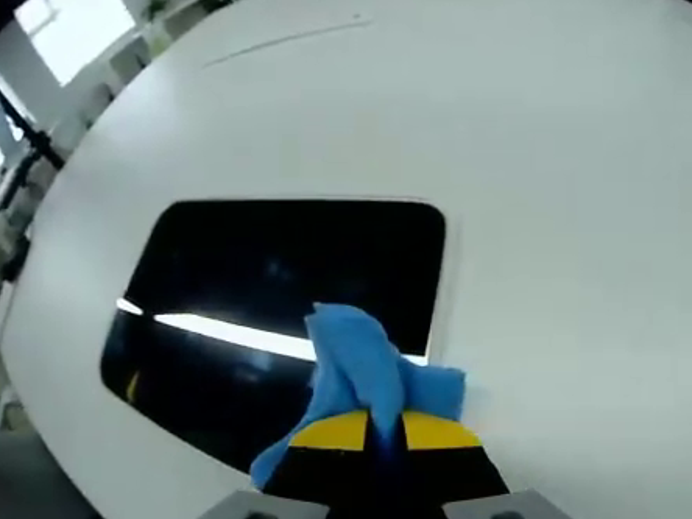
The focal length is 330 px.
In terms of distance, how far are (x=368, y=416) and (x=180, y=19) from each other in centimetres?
417.7

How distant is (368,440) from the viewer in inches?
3.48

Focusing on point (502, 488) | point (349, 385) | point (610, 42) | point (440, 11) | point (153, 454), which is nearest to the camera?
point (502, 488)

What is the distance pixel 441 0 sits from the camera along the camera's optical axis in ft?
1.17

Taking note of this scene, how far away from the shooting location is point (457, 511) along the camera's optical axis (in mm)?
52

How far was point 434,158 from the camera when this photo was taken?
0.20 metres

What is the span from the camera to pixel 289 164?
0.23 meters

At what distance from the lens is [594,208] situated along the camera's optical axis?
14.6cm

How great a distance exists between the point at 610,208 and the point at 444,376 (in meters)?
0.14

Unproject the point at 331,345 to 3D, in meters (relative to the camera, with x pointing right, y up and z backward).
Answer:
(-0.006, -0.033, -0.123)

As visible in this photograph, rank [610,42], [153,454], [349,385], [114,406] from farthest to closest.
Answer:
[610,42]
[114,406]
[153,454]
[349,385]

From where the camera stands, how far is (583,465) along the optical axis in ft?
0.30

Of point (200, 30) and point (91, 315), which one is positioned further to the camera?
point (200, 30)

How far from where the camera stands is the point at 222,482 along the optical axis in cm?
13.3

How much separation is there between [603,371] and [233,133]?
33.3 centimetres

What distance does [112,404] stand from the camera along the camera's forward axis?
0.580 ft

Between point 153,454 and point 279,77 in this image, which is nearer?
point 153,454

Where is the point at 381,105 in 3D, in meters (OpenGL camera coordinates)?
(0.026, 0.122, -0.239)

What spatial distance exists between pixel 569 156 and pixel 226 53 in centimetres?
53.5

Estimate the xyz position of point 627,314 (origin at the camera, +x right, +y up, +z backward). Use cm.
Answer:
(13.5, -2.6, -11.4)

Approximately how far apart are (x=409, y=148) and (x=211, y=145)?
195 millimetres

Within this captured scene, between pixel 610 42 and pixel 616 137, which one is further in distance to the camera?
pixel 610 42

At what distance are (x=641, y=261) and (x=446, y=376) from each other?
5.03 inches
